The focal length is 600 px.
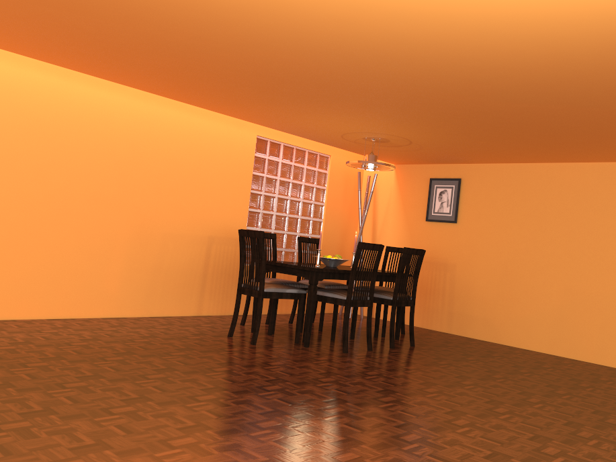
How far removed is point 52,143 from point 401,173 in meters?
3.63

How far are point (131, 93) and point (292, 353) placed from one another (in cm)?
240

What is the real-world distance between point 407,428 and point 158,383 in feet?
3.96

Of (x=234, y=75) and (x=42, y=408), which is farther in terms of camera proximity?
(x=234, y=75)

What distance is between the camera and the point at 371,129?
480cm

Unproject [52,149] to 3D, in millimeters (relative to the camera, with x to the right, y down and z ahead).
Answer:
(-1828, -585, 4285)

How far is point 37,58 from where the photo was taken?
12.2 feet

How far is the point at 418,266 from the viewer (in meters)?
4.88

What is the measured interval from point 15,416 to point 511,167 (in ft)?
15.6

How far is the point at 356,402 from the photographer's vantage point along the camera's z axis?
294 centimetres

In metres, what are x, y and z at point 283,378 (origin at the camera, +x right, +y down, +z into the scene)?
(-0.14, 0.81, 3.28)

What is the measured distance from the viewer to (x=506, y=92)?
10.9ft

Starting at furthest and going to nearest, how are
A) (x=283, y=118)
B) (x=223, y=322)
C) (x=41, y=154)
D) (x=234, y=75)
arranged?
(x=223, y=322), (x=283, y=118), (x=41, y=154), (x=234, y=75)

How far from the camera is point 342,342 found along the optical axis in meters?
4.27

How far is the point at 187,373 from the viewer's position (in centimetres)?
316

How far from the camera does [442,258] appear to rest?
239 inches

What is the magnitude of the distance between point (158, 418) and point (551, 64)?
2.35 metres

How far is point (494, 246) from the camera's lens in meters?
5.70

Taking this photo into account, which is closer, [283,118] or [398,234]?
[283,118]

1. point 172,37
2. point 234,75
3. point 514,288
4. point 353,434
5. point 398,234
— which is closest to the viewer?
point 353,434

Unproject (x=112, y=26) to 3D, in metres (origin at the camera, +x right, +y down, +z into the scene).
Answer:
(-0.97, -1.01, 2.95)

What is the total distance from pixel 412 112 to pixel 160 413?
259cm

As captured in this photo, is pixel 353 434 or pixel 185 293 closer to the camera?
pixel 353 434
